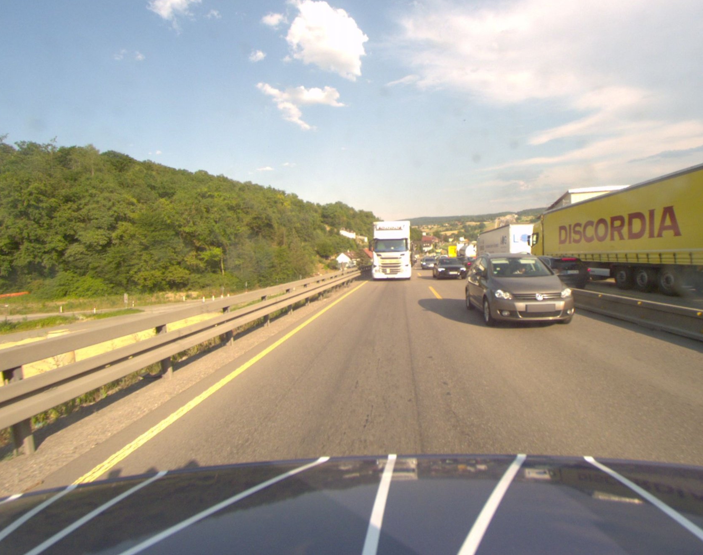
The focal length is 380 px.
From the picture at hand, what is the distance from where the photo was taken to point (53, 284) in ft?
267

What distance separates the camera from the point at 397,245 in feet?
85.9

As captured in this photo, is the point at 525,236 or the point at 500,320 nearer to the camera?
the point at 500,320

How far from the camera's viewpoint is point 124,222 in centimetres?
8305

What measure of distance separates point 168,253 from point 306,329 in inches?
3281

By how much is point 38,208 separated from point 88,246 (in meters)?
11.2

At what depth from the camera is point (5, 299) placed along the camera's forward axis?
261ft

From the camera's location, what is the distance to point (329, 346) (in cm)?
750

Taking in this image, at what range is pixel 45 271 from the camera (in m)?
87.8

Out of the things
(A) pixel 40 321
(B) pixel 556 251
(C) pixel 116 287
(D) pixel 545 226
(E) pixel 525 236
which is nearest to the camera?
(B) pixel 556 251

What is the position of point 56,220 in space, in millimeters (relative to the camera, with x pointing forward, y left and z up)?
(83796, 57990, 11609)

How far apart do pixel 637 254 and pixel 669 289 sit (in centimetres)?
169

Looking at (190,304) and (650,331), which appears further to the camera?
(190,304)

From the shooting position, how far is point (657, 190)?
11.6 metres

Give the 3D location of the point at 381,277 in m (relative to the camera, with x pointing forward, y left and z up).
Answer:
(24.15, -2.17, -0.01)

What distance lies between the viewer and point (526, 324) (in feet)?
28.1

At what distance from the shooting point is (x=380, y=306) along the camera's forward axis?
12.7m

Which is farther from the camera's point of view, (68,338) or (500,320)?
(68,338)

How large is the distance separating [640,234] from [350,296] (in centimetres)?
1122

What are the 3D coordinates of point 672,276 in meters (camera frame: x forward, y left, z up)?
(11.08, -10.36, 0.03)

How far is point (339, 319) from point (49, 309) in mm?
81911

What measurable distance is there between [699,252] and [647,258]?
7.26ft

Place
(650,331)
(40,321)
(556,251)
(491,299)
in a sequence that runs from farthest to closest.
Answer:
1. (40,321)
2. (556,251)
3. (491,299)
4. (650,331)
